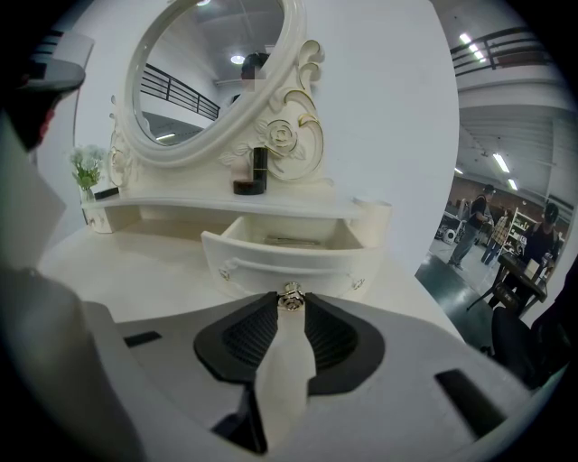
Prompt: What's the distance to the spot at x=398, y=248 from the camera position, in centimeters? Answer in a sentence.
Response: Along the camera's viewing axis, the spot at x=398, y=248 is 37.3 centimeters out.

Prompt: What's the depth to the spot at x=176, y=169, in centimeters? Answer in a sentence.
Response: The spot at x=176, y=169 has a depth from the camera of 24.6 centimeters.

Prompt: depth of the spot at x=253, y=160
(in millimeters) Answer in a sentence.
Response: The estimated depth of the spot at x=253, y=160 from the camera is 217 millimeters.

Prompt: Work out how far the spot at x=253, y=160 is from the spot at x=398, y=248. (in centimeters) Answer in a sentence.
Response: The spot at x=253, y=160 and the spot at x=398, y=248 are 48.3 centimeters apart.

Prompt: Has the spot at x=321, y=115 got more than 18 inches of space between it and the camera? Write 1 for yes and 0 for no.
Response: 0

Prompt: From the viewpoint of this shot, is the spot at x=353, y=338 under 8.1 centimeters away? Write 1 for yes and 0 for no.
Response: 1

